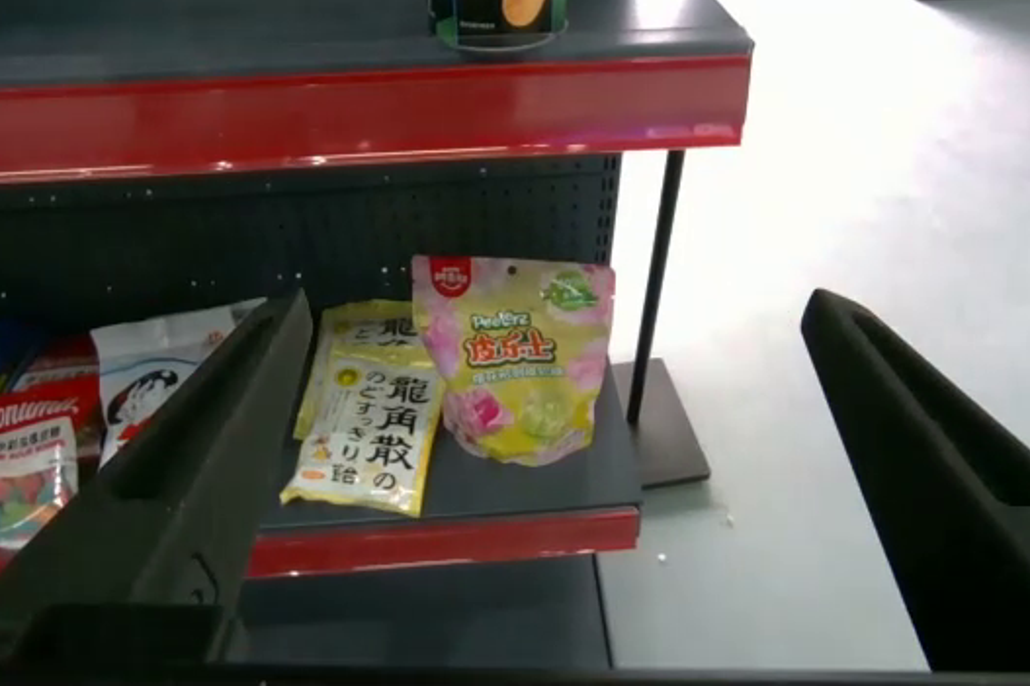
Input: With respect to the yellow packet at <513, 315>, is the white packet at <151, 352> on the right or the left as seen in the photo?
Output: left
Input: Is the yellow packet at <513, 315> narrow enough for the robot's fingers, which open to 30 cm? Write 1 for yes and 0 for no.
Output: 1
